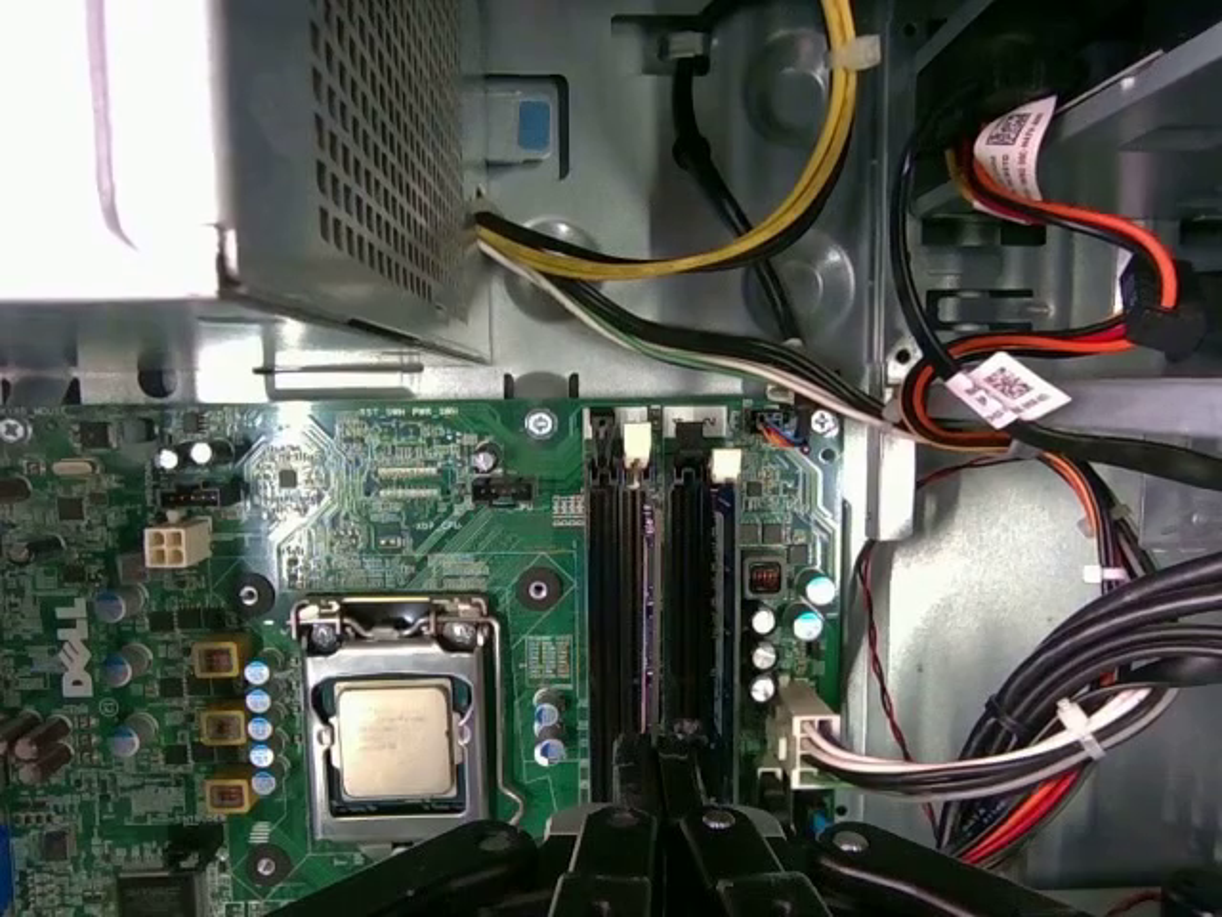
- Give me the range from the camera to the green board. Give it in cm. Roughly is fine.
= 20
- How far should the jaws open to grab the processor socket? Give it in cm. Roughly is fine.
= 3
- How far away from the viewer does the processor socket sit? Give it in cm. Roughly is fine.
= 20
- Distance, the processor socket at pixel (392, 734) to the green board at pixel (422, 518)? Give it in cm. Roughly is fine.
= 6
